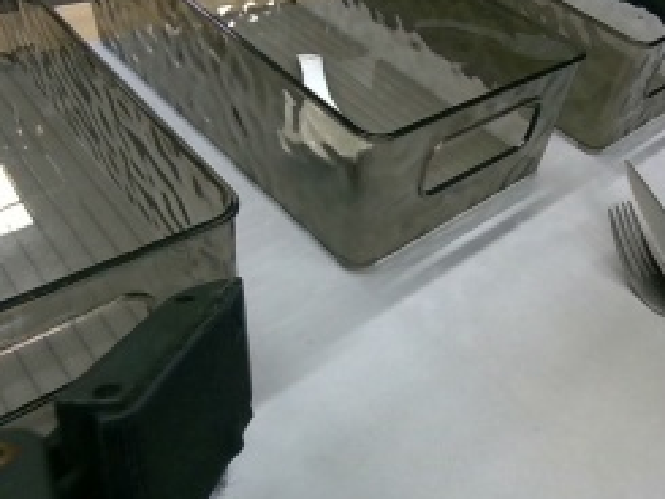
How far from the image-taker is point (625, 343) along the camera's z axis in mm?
257

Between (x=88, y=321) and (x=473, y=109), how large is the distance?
0.168 meters

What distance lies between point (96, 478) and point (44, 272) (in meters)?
0.217

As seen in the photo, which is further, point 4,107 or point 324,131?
point 4,107

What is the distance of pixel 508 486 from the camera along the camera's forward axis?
207 mm

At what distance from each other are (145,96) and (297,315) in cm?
18.5

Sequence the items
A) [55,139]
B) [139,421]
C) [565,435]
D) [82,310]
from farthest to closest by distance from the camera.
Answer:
1. [55,139]
2. [565,435]
3. [82,310]
4. [139,421]

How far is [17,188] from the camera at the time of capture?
29.9 centimetres

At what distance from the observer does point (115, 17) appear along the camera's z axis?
36.9cm

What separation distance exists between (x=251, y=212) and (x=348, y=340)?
0.090 metres

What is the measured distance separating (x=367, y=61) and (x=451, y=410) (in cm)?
27.0

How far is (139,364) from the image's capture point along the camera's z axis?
74mm

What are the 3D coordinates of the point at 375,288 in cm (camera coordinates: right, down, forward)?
(2.1, 1.8, 27.2)

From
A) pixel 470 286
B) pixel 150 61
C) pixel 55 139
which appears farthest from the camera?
pixel 150 61

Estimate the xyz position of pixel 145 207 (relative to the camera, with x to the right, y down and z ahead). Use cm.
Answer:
(-8.2, -1.9, 28.1)

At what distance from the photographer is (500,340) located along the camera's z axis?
0.834 feet

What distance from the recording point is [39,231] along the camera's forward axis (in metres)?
0.280

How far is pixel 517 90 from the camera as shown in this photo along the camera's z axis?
26.4cm

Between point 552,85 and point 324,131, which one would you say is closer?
point 324,131

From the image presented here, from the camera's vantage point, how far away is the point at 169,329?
0.083 meters

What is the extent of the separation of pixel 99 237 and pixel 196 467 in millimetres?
220

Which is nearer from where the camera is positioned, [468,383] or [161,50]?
[468,383]

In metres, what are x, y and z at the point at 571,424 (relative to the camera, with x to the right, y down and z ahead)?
(0.097, 0.071, 0.226)
